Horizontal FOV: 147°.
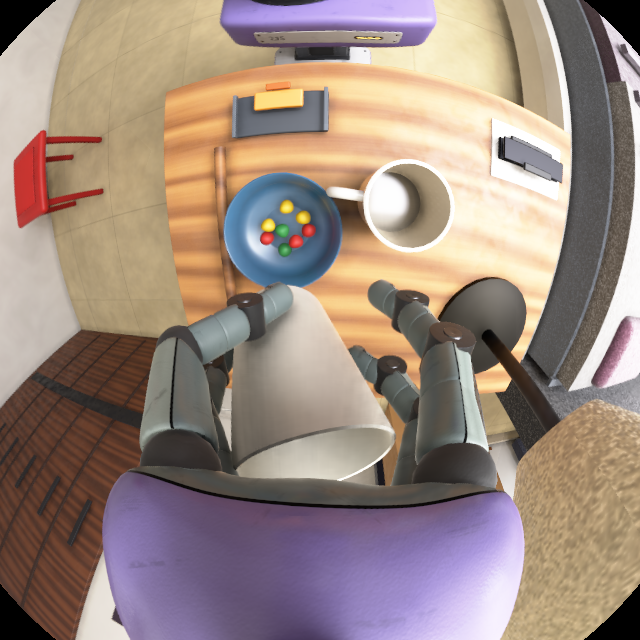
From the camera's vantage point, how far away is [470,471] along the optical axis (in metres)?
0.035

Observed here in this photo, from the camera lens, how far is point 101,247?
3.703ft

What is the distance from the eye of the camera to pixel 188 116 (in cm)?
23.2

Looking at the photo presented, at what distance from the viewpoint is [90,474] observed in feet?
1.796

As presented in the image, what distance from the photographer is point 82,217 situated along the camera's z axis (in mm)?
1022

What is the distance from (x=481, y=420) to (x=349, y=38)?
0.420m

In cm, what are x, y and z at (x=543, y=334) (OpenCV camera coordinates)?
(96.6, 6.3, 77.5)

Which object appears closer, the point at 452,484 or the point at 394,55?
the point at 452,484

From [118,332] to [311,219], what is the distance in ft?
6.232

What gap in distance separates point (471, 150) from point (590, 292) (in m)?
0.820

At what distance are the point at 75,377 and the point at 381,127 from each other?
186.1 cm

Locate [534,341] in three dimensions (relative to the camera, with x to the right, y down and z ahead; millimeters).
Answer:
(967, 97, 833)

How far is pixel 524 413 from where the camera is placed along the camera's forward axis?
709mm

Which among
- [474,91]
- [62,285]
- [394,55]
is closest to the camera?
[474,91]

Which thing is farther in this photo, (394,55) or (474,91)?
(394,55)

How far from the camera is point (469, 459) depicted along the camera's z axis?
0.037 meters

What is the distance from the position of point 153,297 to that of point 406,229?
1.500 meters

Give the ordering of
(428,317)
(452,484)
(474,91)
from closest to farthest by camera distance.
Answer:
(452,484) → (428,317) → (474,91)

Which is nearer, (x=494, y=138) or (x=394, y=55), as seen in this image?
(x=494, y=138)

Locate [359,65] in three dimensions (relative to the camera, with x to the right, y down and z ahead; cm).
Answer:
(5.0, -32.2, 19.5)

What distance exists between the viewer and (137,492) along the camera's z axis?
0.083 feet

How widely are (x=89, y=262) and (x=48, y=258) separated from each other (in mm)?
508

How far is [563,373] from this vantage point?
0.645 m
